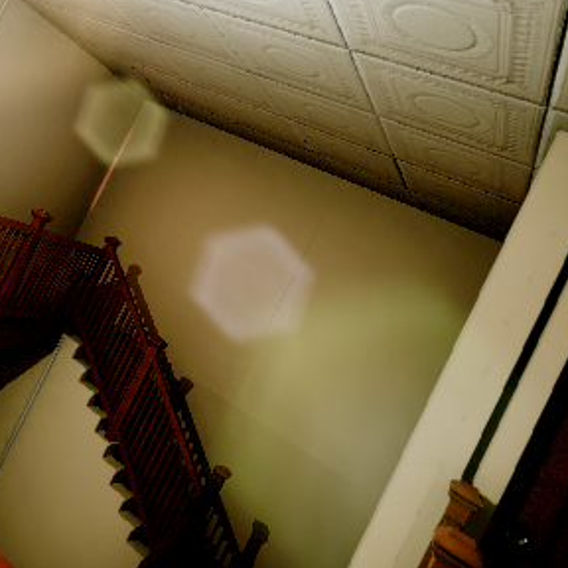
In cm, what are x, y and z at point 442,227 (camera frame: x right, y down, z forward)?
(158, -63, 690)

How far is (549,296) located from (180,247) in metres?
5.10

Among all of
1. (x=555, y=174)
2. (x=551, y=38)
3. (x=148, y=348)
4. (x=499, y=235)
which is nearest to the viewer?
(x=551, y=38)

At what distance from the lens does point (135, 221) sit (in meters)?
7.89

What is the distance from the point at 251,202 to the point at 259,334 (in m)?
1.54

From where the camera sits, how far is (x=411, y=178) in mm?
5725

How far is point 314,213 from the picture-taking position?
7.27 meters

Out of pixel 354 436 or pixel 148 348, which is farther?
pixel 354 436

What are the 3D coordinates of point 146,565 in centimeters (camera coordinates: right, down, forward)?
(-108, 209, 503)

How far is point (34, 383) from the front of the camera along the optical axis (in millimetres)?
6285

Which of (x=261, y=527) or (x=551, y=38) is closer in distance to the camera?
(x=551, y=38)

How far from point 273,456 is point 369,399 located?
120cm

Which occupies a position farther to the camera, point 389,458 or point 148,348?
point 389,458

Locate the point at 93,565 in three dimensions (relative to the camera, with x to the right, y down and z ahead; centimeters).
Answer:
(-176, 249, 589)

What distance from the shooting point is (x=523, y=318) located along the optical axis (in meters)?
3.25

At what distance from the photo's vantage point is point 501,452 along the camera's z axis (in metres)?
3.22

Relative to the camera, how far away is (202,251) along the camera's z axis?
24.9 ft

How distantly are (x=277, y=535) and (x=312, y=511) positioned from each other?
18.0 inches

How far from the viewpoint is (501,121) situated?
11.4ft

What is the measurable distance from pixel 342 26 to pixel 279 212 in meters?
4.33

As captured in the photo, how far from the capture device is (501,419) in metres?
3.23

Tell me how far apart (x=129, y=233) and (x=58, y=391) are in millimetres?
2420

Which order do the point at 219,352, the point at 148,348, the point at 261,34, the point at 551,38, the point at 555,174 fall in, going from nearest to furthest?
the point at 551,38, the point at 555,174, the point at 261,34, the point at 148,348, the point at 219,352
